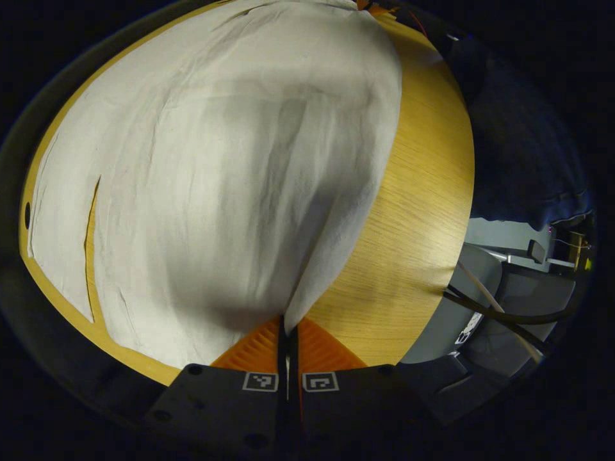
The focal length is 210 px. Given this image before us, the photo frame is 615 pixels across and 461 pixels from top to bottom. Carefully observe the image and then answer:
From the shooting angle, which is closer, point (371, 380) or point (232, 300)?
point (371, 380)

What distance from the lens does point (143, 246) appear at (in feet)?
0.35

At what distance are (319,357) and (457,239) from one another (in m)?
0.15

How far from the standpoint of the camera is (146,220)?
0.346ft

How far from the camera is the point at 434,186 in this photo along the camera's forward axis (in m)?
0.13

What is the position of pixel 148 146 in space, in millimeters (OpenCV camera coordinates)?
(-107, -67, 97)

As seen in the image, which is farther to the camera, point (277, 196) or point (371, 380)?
point (277, 196)

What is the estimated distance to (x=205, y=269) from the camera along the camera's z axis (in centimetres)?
11.5

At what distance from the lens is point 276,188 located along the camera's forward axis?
114 millimetres

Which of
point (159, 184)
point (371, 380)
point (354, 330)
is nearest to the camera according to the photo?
point (371, 380)

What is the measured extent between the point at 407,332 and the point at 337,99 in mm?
214

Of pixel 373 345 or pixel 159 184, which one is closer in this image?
pixel 159 184

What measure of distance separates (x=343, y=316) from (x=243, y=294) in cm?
7.3

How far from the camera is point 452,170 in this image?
0.428ft

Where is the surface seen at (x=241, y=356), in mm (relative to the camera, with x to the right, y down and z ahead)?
(-30, 69, 76)

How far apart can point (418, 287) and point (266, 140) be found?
0.525 feet

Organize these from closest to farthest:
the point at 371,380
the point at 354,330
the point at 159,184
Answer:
1. the point at 371,380
2. the point at 159,184
3. the point at 354,330

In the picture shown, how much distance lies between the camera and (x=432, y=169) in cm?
12.8

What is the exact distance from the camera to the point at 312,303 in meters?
0.12

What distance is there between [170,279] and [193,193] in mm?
68

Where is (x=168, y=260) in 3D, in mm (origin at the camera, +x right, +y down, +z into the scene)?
(-91, 23, 111)

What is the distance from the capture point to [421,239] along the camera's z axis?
134mm

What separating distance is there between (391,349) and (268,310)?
0.12 meters
